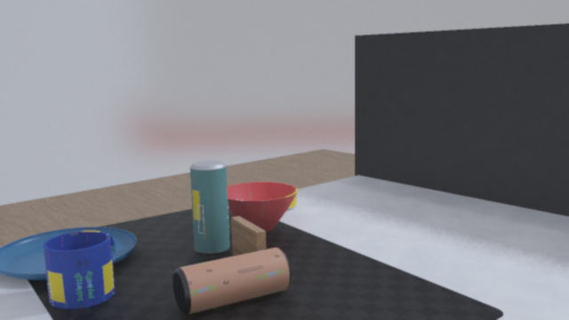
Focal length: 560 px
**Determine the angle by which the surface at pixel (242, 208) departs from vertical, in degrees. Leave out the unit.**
30

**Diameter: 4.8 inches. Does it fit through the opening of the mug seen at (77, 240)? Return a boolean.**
false

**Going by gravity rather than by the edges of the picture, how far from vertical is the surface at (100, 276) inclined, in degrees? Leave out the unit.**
1

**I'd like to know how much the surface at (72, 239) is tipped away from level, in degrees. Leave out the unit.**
90

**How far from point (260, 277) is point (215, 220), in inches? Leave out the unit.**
7.2

